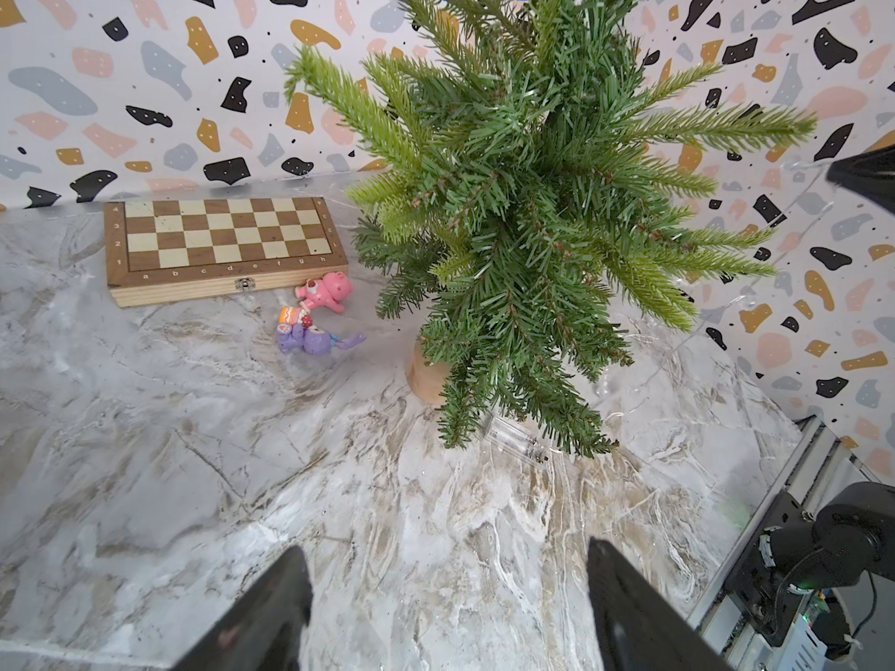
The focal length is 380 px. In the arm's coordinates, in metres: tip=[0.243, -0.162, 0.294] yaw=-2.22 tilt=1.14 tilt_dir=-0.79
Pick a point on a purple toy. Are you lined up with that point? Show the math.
Purple toy: at (311, 341)
Going straight down, the gripper lands at: (353, 626)
Gap right in the image ~ -0.084 m
Gap up in the image ~ 0.235 m
Image right, in the arm's axes = (cos(yaw), sin(yaw)) = (cos(-2.22), sin(-2.22)) = (-0.605, -0.797)
Image up, in the arm's axes = (-sin(yaw), cos(yaw)) = (0.797, -0.605)
Move = gap right * image right + gap up * image up = -0.084 * (-0.605, -0.797) + 0.235 * (0.797, -0.605) = (0.238, -0.075) m
Target = tip + move = (0.243, -0.162) + (0.238, -0.075) = (0.481, -0.237) m
Length of the move = sqrt(0.238**2 + (-0.075)**2) = 0.250 m
Lined up (within 0.02 m)? 0.250 >= 0.02, so no
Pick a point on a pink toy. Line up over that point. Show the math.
Pink toy: at (328, 291)
Going straight down, the gripper lands at: (353, 626)
Gap right in the image ~ -0.080 m
Gap up in the image ~ 0.309 m
Image right, in the arm's axes = (cos(yaw), sin(yaw)) = (cos(-2.22), sin(-2.22)) = (-0.605, -0.797)
Image up, in the arm's axes = (-sin(yaw), cos(yaw)) = (0.797, -0.605)
Move = gap right * image right + gap up * image up = -0.080 * (-0.605, -0.797) + 0.309 * (0.797, -0.605) = (0.295, -0.123) m
Target = tip + move = (0.243, -0.162) + (0.295, -0.123) = (0.538, -0.285) m
Length of the move = sqrt(0.295**2 + (-0.123)**2) = 0.320 m
Lined up already (within 0.02 m)? 0.320 >= 0.02, so no
